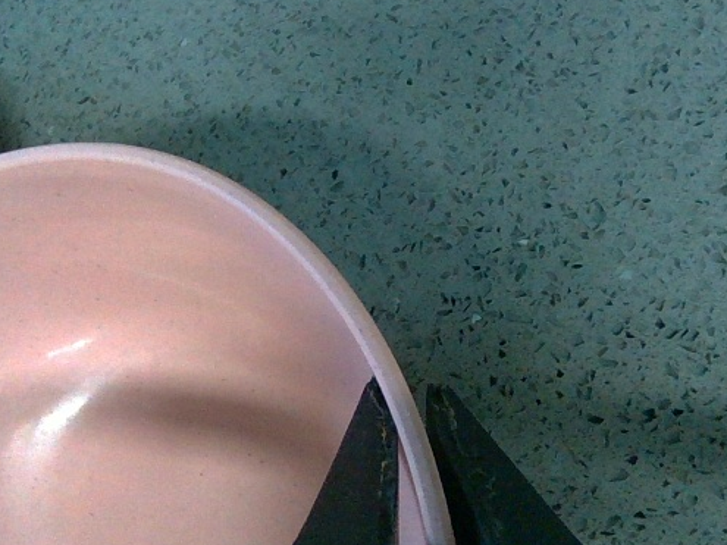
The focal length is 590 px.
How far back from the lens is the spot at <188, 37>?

17.6 centimeters

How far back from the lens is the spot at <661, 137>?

13.9 centimeters

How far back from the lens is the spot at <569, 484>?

12.5 centimeters

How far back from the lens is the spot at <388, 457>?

7.8 centimeters

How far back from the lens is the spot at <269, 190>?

15.7 centimeters

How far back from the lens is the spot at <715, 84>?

14.0 centimeters

